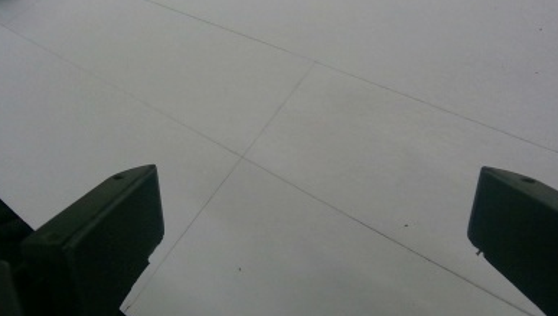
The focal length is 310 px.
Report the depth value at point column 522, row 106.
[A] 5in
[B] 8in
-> [B]
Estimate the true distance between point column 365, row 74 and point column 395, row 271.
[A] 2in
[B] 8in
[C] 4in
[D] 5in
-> [D]
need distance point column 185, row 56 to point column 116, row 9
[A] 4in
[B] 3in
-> [A]
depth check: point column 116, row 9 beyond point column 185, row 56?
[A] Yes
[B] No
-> [A]
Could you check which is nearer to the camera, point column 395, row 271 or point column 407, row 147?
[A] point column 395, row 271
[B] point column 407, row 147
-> [A]
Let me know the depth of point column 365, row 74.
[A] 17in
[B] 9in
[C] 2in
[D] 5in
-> [B]
